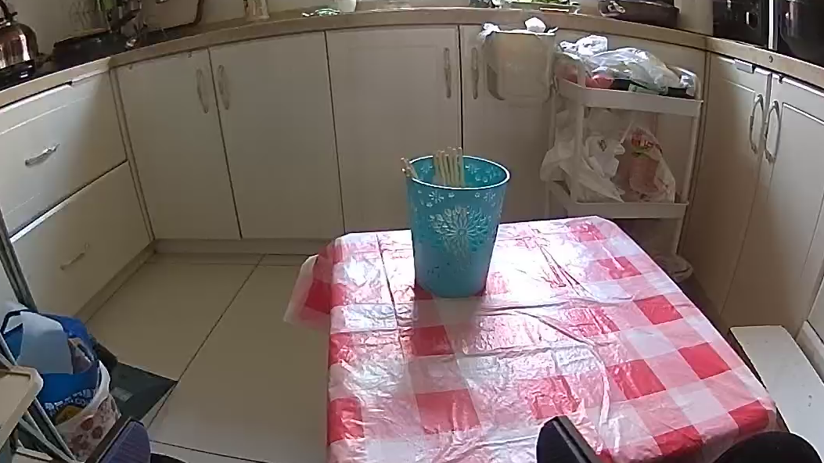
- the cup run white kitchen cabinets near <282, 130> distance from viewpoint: 1422 mm
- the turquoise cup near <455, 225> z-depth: 569 mm
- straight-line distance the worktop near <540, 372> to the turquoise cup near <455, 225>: 202 mm
